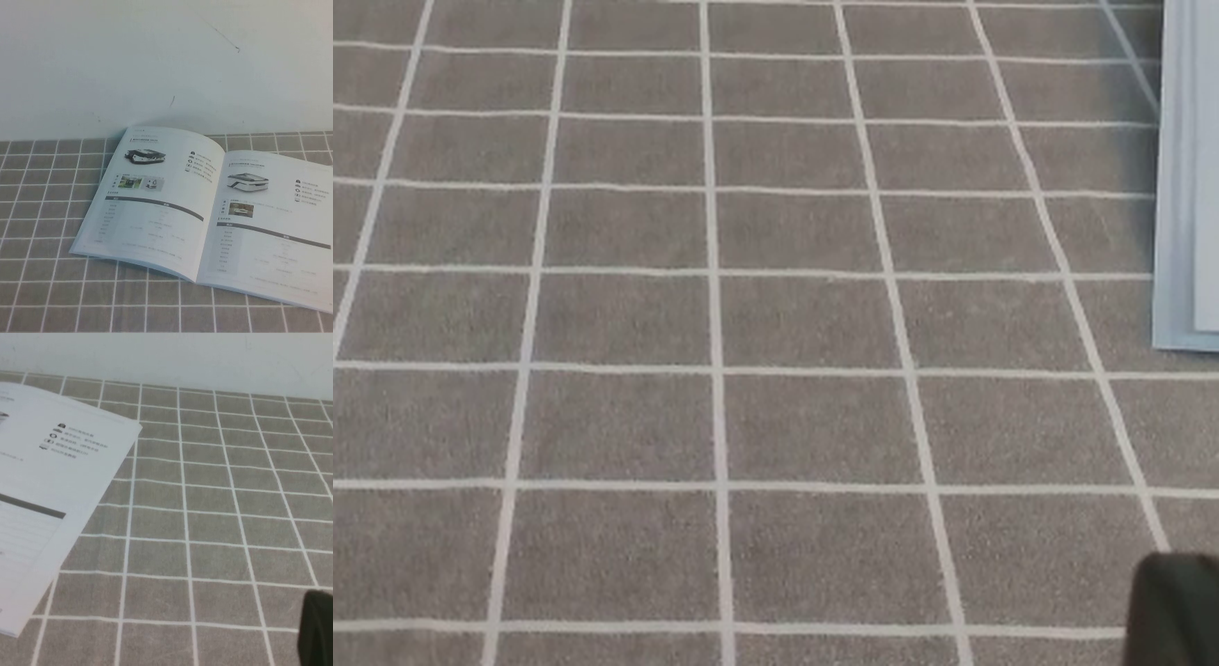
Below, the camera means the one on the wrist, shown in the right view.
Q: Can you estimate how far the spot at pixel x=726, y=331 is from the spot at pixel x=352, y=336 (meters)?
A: 0.103
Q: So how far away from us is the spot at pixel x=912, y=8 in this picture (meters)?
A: 0.536
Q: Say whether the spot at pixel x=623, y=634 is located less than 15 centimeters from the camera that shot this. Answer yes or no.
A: No.
